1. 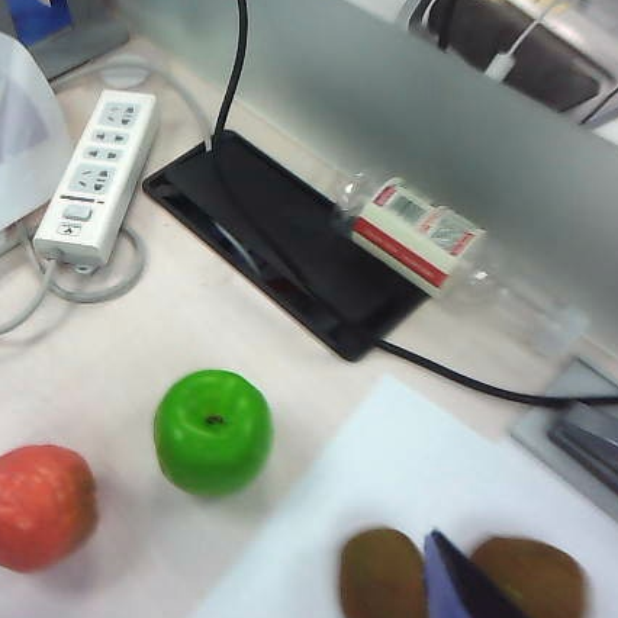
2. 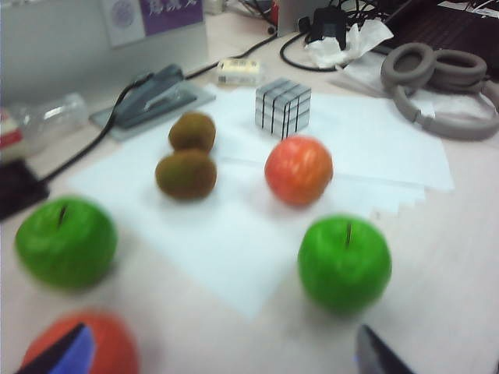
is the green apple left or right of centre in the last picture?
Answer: left
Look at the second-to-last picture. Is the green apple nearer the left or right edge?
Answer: left
